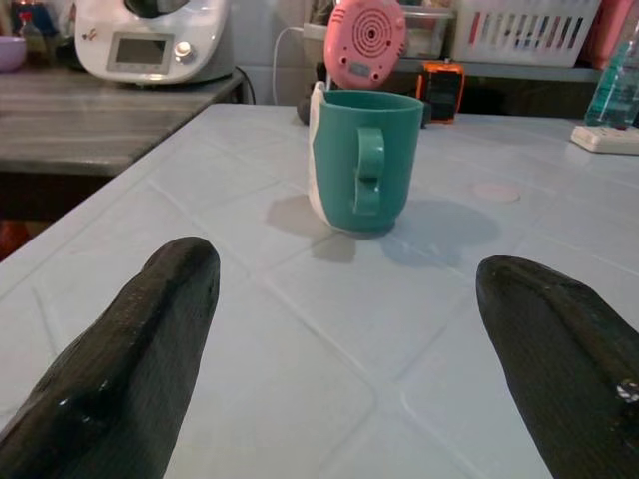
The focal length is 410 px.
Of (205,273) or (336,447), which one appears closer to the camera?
(205,273)

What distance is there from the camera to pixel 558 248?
0.303 metres

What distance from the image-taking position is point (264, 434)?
6.38 inches

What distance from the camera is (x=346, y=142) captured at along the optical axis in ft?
0.849

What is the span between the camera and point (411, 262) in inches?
10.92

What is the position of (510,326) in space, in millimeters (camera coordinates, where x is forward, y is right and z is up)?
(85, 41, -19)

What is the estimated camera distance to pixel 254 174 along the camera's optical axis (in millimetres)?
415

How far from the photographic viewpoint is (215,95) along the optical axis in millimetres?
761

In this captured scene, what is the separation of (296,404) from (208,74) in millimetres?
785

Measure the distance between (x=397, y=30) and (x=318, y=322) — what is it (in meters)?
0.574

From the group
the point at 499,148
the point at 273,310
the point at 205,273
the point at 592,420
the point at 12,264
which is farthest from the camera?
the point at 499,148

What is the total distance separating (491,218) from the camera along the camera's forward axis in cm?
34.4

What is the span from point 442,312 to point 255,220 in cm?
16.4

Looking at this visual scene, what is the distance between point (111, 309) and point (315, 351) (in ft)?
0.478

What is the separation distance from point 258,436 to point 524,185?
0.376 metres

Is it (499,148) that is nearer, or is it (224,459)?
(224,459)

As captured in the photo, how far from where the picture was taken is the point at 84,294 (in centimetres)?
23.3

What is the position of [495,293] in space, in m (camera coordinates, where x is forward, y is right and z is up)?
(0.091, 0.040, -0.013)

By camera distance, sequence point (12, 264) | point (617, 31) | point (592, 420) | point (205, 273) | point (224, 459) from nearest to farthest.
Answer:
point (592, 420), point (205, 273), point (224, 459), point (12, 264), point (617, 31)

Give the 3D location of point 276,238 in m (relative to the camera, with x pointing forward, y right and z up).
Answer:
(0.300, -0.033, 0.000)

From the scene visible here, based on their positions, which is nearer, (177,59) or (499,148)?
(499,148)

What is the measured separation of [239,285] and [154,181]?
0.653ft

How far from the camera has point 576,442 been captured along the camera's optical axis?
0.065 metres
